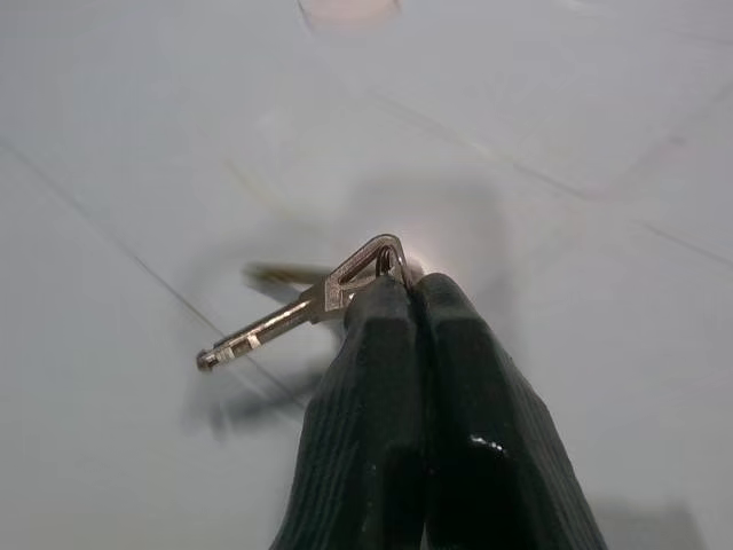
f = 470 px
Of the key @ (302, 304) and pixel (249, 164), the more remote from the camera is pixel (249, 164).
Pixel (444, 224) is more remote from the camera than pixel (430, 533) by 83 millimeters.
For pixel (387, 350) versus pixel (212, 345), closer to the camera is pixel (387, 350).
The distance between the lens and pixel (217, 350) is 112 millimeters.
